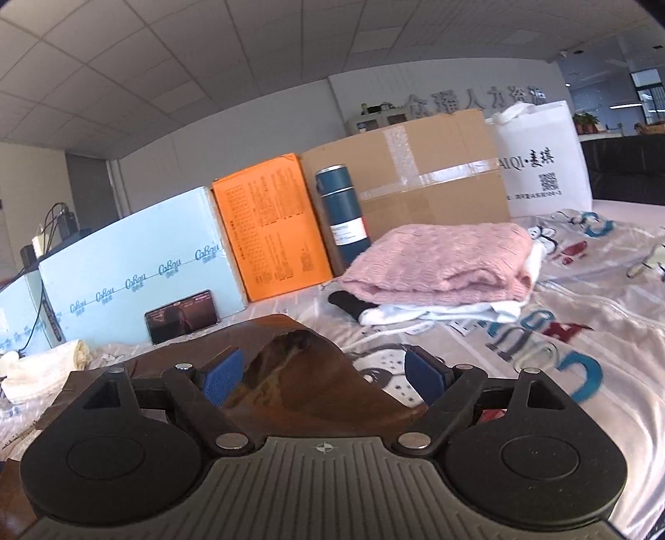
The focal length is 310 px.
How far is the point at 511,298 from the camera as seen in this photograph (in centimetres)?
25.9

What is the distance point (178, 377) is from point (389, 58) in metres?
4.60

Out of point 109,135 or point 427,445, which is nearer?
point 427,445

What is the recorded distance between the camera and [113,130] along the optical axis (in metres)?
2.83

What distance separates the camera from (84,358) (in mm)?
491

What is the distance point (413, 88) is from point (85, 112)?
4179 mm

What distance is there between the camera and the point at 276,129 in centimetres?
392.4

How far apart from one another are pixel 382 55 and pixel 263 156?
218.7 cm

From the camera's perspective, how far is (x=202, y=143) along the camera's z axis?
386.9 centimetres

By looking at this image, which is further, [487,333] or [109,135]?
[109,135]

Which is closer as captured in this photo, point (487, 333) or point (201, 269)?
point (487, 333)

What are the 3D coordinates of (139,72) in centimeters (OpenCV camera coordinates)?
(-166.4, -186.8, 200.8)

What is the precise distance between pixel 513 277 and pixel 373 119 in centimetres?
389.7

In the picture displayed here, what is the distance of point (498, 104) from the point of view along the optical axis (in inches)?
148.98

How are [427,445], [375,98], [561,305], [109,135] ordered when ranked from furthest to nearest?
[375,98] > [109,135] > [561,305] > [427,445]

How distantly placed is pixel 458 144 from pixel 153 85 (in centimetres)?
315.1

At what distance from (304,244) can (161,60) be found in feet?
8.85

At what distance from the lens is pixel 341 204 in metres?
0.55

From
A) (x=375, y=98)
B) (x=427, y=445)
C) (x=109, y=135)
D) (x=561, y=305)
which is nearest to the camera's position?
(x=427, y=445)

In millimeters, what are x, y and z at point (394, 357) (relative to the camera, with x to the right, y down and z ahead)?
(67, 74, 276)

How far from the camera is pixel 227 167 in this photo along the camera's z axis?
397.0 centimetres

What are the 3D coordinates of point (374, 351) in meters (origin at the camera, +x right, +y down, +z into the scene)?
(0.053, 0.074, 0.301)

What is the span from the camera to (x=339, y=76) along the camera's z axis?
369.0cm
